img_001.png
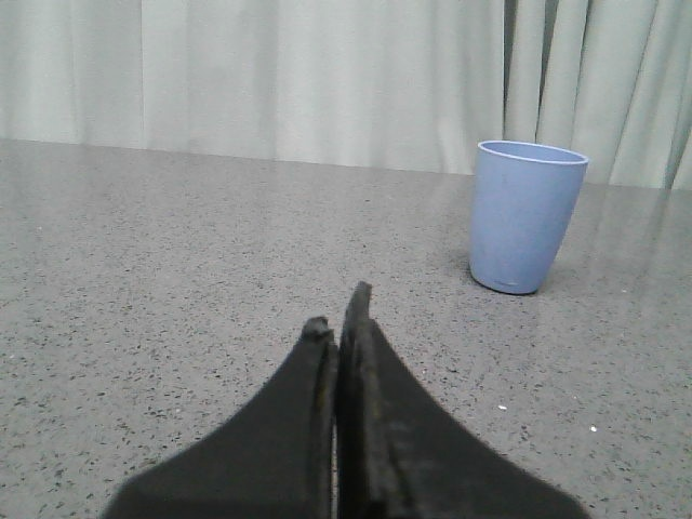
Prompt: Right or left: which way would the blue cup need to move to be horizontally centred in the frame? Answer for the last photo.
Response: left

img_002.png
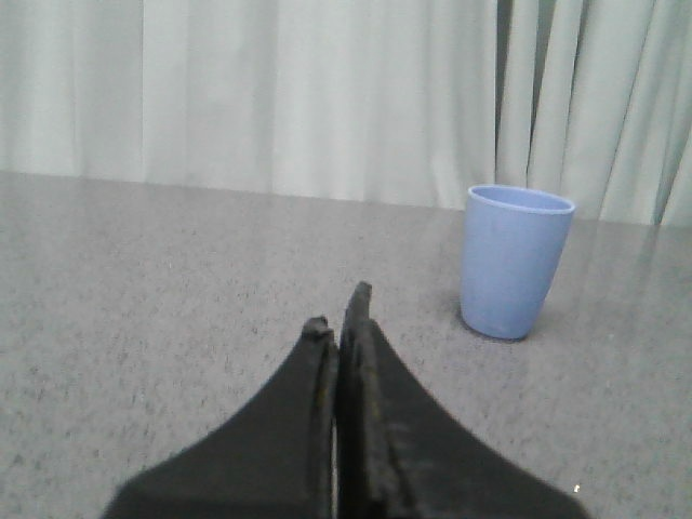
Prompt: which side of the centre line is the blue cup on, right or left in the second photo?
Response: right

